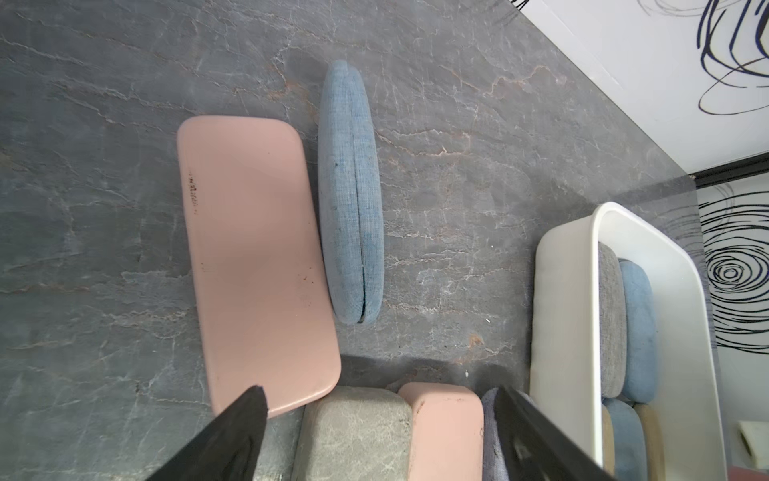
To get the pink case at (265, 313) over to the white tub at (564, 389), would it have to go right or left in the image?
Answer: right
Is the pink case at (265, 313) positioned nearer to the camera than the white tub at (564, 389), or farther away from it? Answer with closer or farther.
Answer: closer
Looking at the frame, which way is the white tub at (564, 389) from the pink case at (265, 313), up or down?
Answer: down
